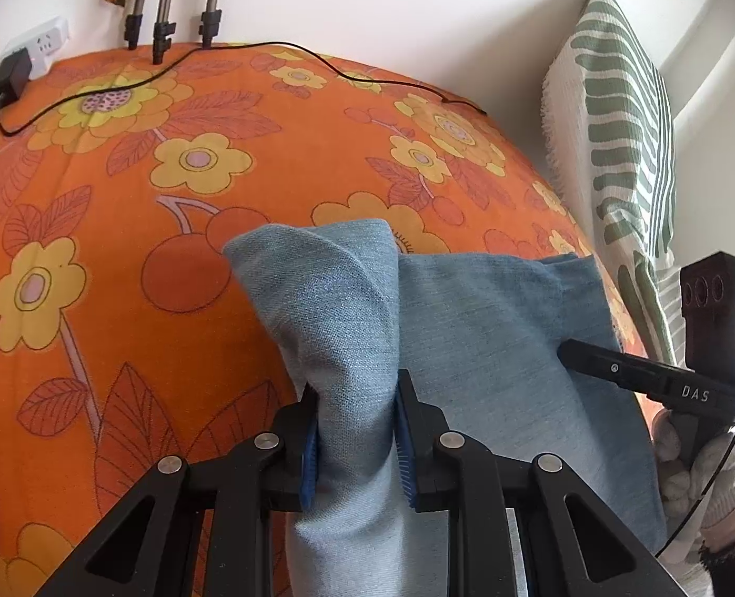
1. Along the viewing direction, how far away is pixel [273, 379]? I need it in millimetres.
about 132 millimetres
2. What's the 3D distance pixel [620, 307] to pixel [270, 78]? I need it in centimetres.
about 50.9 centimetres
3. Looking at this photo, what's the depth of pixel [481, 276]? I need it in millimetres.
about 163 millimetres
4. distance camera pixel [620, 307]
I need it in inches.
about 13.2 inches
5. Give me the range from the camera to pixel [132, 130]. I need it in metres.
about 0.170 metres
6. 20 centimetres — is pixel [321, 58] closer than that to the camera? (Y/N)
N
